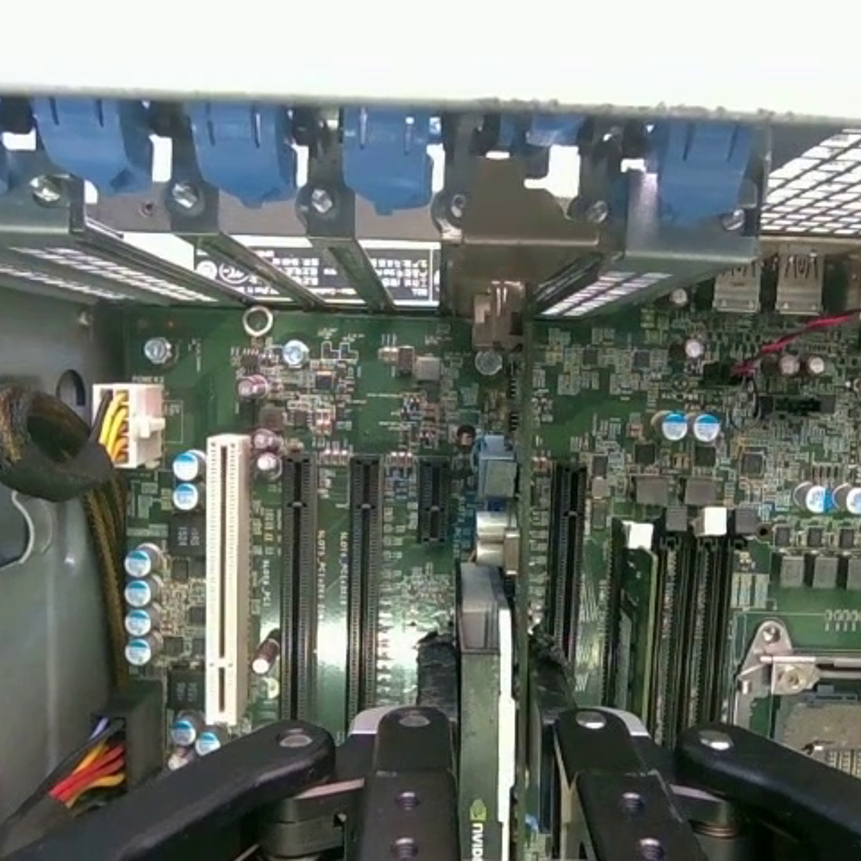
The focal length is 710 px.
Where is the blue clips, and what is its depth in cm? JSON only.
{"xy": [250, 144], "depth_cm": 9.0}
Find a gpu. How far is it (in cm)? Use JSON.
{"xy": [483, 675], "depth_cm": 13.0}
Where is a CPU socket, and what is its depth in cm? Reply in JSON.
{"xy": [851, 709], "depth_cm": 22.2}
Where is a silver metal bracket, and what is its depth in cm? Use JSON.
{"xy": [503, 234], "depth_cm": 10.4}
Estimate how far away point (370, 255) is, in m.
0.124
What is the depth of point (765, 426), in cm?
21.7
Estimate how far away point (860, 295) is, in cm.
18.9
